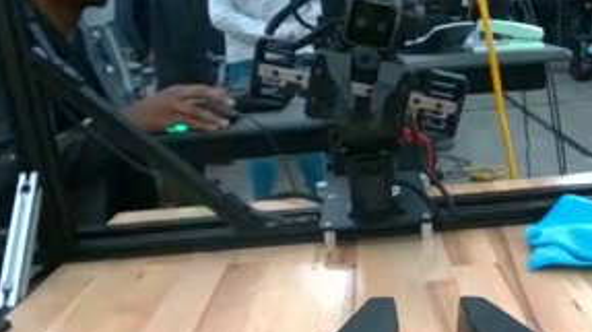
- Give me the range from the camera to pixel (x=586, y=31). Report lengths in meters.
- 4.479 meters.
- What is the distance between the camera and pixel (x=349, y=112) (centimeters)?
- Roughly 56.2 centimeters from the viewpoint.
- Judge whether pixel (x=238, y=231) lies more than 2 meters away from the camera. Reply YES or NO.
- NO.
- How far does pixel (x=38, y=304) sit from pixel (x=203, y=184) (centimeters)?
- Somewhere around 21.1 centimeters.
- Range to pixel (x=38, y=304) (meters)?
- That's 0.676 meters.
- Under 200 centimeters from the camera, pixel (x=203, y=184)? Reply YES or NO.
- YES.
